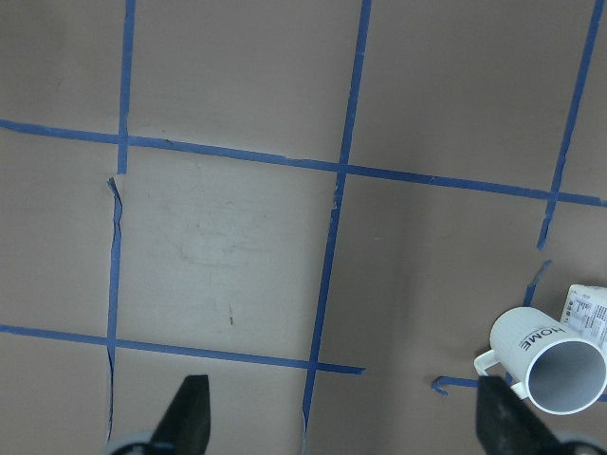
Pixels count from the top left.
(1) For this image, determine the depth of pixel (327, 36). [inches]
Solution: About 18.3 in.
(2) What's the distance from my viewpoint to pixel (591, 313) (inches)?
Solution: About 19.4 in.
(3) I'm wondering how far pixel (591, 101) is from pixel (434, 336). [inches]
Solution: About 12.4 in.
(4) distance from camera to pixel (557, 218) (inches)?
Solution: About 19.9 in.
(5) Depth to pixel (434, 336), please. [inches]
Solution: About 20.8 in.
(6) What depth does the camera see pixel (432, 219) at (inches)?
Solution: About 19.8 in.
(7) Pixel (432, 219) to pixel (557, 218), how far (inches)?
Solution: About 5.7 in.
